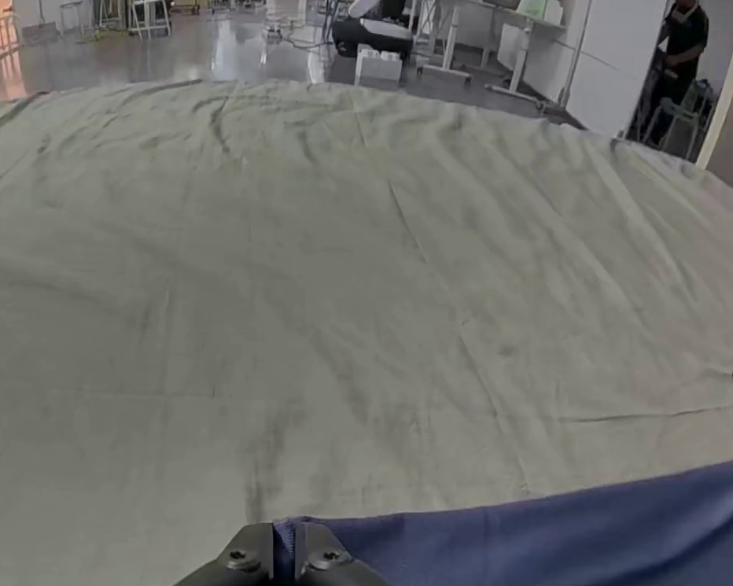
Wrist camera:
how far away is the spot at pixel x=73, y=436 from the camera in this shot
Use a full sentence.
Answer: In this image, the depth of the spot at pixel x=73, y=436 is roughly 198 millimetres.
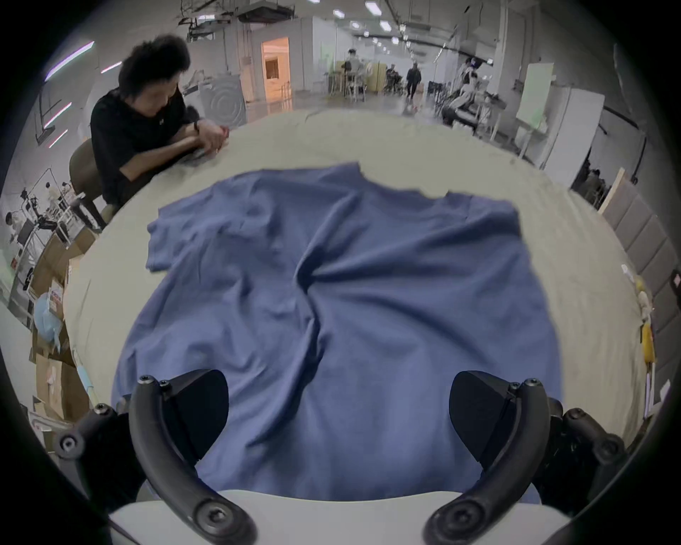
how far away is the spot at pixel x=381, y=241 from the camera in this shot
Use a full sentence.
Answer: In this image, the depth of the spot at pixel x=381, y=241 is roughly 190 millimetres.
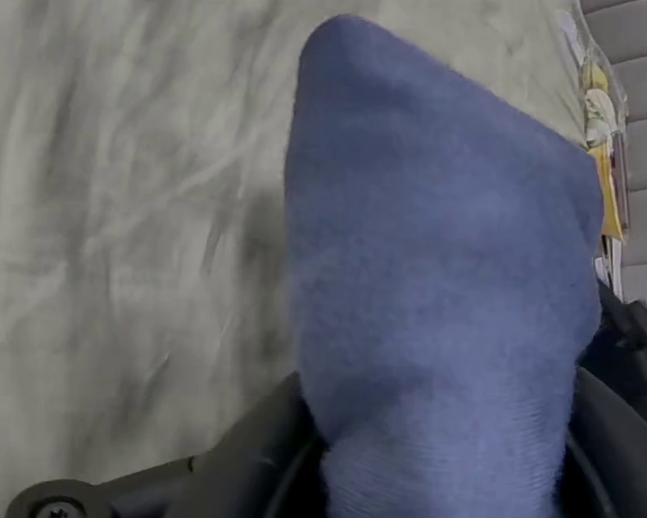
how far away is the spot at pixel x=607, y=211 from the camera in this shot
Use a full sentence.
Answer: In this image, the depth of the spot at pixel x=607, y=211 is roughly 592 millimetres.
